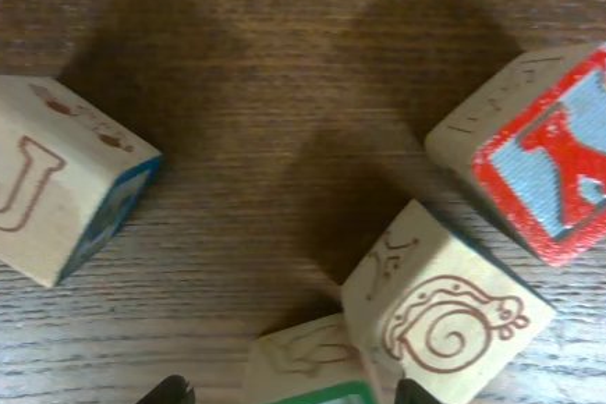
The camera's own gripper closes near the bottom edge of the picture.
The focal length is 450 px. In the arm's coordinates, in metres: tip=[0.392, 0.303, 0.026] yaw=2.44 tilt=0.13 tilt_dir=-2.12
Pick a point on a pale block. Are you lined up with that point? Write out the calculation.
Pale block: pixel (446, 318)
Going straight down, the gripper lands at: (288, 385)
Gap right in the picture ≈ 0.033 m
Gap up in the picture ≈ 0.019 m
Picture right, in the arm's axes = (cos(yaw), sin(yaw)) = (cos(2.44), sin(2.44)) = (-0.764, 0.645)
Picture up, in the arm's axes = (-sin(yaw), cos(yaw)) = (-0.645, -0.764)
Move = gap right * picture right + gap up * picture up = 0.033 * (-0.764, 0.645) + 0.019 * (-0.645, -0.764) = (-0.037, 0.007) m
Goal = tip + move = (0.392, 0.303) + (-0.037, 0.007) = (0.355, 0.310) m
Length of the move = sqrt((-0.037)^2 + 0.007^2) = 0.038 m
Lined up (within 0.02 m)? 0.038 >= 0.02, so no
